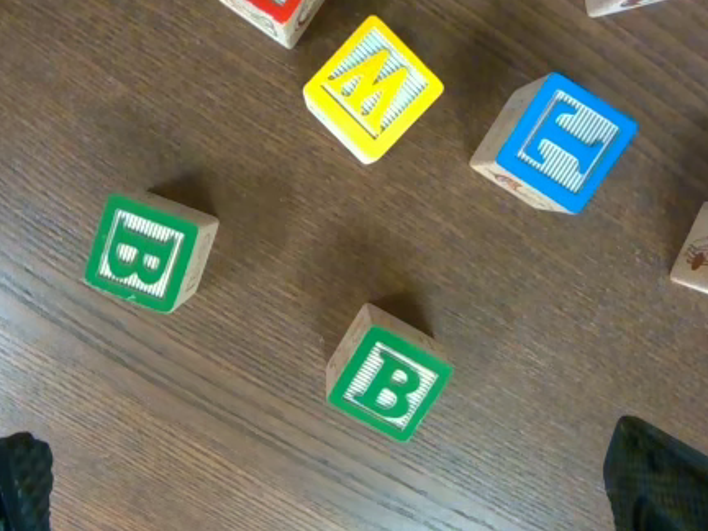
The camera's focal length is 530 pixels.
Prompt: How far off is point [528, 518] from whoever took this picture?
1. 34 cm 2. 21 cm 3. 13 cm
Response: 2

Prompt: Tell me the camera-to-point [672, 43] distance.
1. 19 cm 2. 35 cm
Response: 1

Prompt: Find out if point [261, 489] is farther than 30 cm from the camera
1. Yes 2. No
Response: 2

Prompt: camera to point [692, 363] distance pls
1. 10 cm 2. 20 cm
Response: 2

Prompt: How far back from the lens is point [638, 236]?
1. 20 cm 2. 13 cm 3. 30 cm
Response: 1

